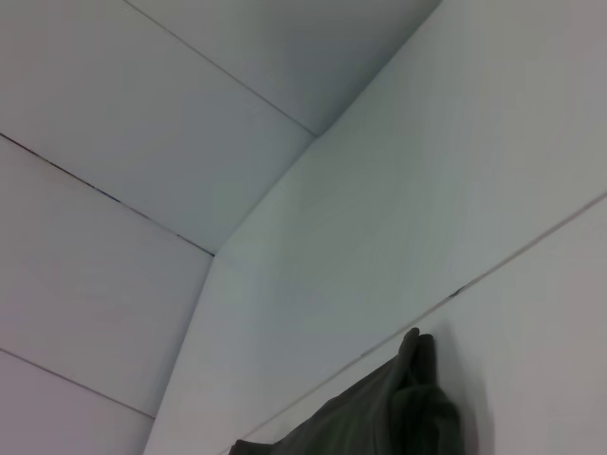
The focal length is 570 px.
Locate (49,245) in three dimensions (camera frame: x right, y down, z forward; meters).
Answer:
(-0.487, 0.030, 1.090)

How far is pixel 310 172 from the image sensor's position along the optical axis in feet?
3.303

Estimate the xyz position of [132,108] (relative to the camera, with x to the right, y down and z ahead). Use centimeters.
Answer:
(-32.5, -22.4, 106.4)

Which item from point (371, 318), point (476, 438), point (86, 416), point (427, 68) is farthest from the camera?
point (86, 416)

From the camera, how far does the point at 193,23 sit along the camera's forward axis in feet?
3.110

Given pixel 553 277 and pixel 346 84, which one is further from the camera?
pixel 346 84

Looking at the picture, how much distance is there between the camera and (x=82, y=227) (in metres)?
1.144

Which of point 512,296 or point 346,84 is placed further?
point 346,84

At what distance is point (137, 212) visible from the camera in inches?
48.36

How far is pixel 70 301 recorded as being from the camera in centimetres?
106.6

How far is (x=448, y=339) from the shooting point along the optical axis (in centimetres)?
42.3

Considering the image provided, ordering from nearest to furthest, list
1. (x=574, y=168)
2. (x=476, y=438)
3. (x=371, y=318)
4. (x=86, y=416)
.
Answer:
1. (x=476, y=438)
2. (x=574, y=168)
3. (x=371, y=318)
4. (x=86, y=416)

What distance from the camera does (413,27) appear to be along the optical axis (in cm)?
92.5

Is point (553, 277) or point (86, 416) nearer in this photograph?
point (553, 277)

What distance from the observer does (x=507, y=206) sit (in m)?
0.450

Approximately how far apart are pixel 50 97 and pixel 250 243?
449 mm

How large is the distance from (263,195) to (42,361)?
508mm

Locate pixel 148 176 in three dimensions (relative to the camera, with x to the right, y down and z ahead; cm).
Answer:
(-32.5, -10.8, 116.8)

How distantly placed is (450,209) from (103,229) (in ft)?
2.765

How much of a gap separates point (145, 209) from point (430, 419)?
0.967 metres

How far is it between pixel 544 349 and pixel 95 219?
3.313 feet

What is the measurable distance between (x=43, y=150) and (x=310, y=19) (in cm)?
58.7

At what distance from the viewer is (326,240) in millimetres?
756
